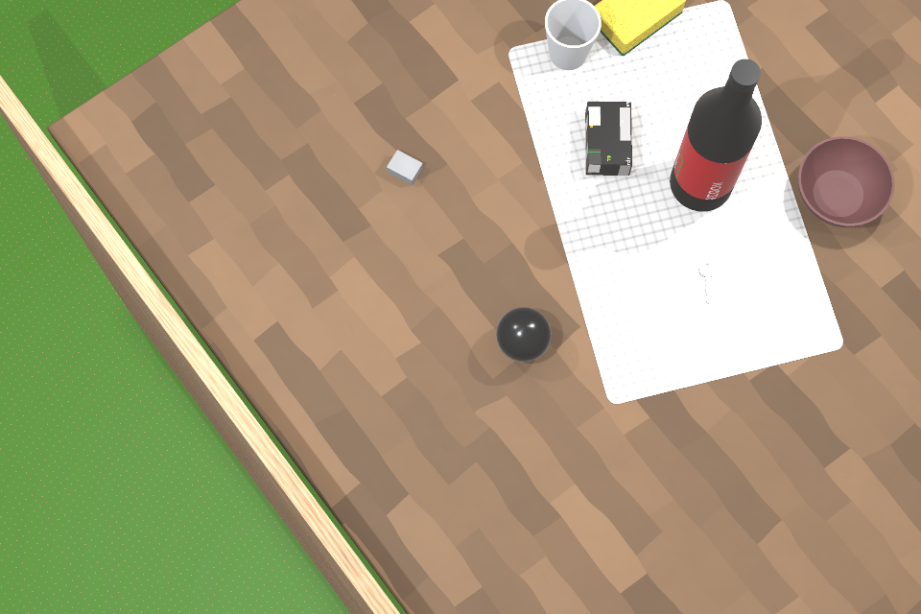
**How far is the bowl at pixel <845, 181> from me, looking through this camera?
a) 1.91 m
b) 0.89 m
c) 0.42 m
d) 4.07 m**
a)

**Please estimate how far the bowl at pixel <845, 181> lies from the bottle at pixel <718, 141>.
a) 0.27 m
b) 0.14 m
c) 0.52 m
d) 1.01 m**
a)

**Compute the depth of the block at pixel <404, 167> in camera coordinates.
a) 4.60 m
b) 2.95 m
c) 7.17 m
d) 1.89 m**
d)

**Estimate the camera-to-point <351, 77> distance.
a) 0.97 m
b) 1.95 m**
b)

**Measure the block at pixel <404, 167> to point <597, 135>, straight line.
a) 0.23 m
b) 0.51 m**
a)

